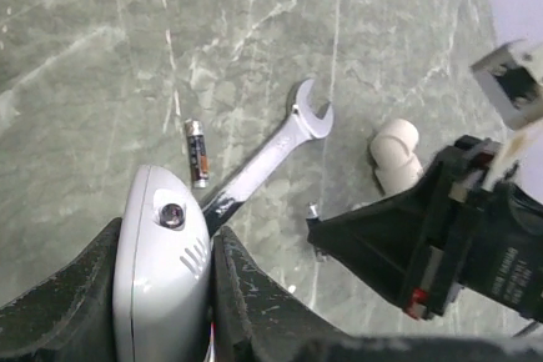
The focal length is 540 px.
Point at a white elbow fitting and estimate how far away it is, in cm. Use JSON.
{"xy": [398, 167], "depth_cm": 46.1}
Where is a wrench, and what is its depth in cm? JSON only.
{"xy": [306, 126], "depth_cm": 41.4}
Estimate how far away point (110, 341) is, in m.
0.10
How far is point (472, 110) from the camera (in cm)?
65.2
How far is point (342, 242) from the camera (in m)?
0.36
